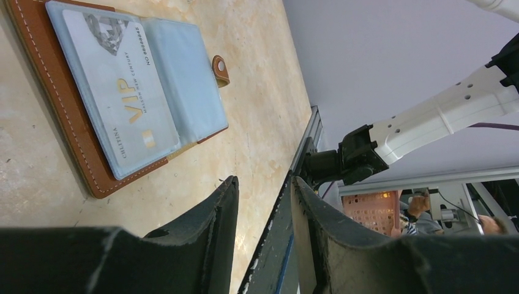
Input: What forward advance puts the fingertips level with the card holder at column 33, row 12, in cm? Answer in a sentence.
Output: The forward offset of the card holder at column 33, row 12 from the gripper's fingertips along the tool axis is 4.4 cm.
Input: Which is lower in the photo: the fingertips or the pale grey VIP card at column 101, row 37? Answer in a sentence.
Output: The fingertips are lower in the photo.
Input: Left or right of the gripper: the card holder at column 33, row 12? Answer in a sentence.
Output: The card holder at column 33, row 12 lies to the gripper's left.
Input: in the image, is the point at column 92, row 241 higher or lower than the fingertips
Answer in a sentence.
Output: In the image, the point at column 92, row 241 appears lower than the fingertips.
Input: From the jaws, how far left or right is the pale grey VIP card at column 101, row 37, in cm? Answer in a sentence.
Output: To be in line with the pale grey VIP card at column 101, row 37, the fingertips should slide 9.1 cm left.
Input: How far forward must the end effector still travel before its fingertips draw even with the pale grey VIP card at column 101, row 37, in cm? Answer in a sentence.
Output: Depth-wise, along the approach, the pale grey VIP card at column 101, row 37 lies in front of the fingers by 6.0 cm.
